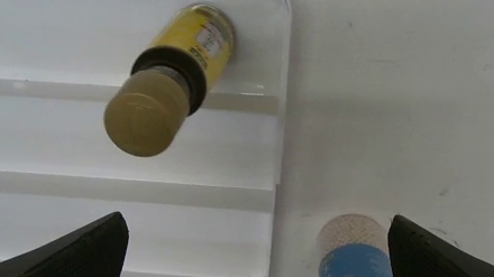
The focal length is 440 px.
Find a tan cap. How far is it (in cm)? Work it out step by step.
Location: (144, 118)
Edges: (121, 89), (175, 132)
Size in the image = sqrt((175 - 121)**2 + (132 - 89)**2) = 69 px
True size ~ 2.6 cm
Distance from the camera = focal length * true size / size in the image = 440 * 2.6 / 69 = 16.6 cm
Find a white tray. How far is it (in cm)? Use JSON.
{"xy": [26, 51], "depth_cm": 31.0}
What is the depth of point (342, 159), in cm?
34.9
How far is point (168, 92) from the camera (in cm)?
17.2
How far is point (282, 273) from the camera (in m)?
0.41
